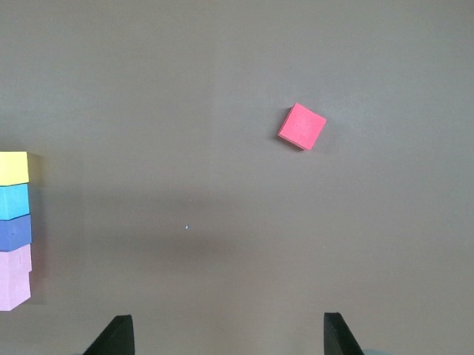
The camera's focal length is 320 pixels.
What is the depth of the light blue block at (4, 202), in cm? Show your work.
Real span ≈ 6.0 cm
Endpoints: (3, 186), (5, 219)
Apparent span = √((5 − 3)² + (219 − 186)²) = 33 px
Depth = focal length × real span ÷ apparent span = 320 × 6.0 ÷ 33 = 58.2 cm
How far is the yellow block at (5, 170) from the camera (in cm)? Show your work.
Real span ≈ 6.0 cm
Endpoints: (5, 152), (5, 185)
Apparent span = 185 − 152 = 33 px
Depth = focal length × real span ÷ apparent span = 320 × 6.0 ÷ 33 = 58.2 cm
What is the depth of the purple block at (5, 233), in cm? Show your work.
Real span ≈ 5.8 cm
Endpoints: (4, 221), (7, 252)
Apparent span = √((7 − 4)² + (252 − 221)²) = 31 px
Depth = focal length × real span ÷ apparent span = 320 × 5.8 ÷ 31 = 59.9 cm
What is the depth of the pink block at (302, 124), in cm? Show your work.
Real span ≈ 6.0 cm
Endpoints: (293, 143), (310, 111)
Apparent span = √((310 − 293)² + (143 − 111)²) = 36 px
Depth = focal length × real span ÷ apparent span = 320 × 6.0 ÷ 36 = 53.3 cm
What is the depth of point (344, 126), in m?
0.610
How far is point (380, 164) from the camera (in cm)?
62.1
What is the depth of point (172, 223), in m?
0.645
